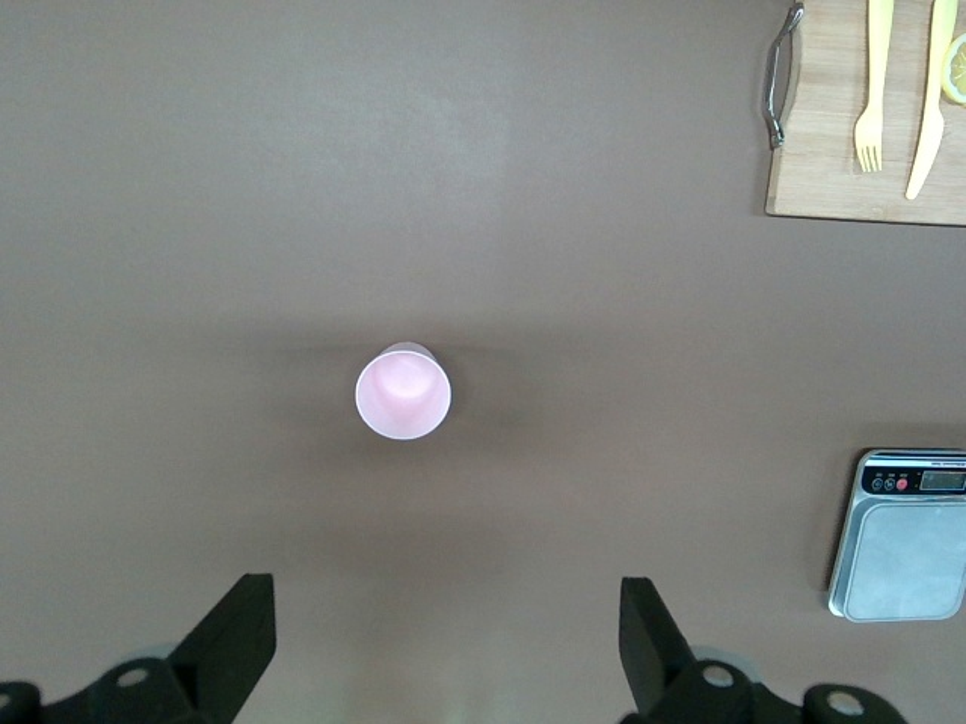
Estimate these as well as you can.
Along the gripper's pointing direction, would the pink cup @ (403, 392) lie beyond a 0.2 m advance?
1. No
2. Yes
2

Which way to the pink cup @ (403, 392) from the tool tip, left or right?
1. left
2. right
1

